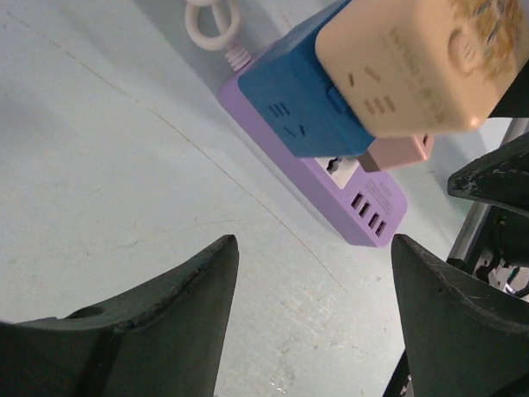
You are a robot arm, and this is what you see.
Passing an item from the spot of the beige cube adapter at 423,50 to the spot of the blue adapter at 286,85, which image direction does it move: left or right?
left
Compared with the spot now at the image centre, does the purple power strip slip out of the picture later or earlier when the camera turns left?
earlier
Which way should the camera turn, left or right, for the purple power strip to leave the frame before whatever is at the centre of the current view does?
left
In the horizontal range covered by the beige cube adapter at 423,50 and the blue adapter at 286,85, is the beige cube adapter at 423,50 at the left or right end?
right
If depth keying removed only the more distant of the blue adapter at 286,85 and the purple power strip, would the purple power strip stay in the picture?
no
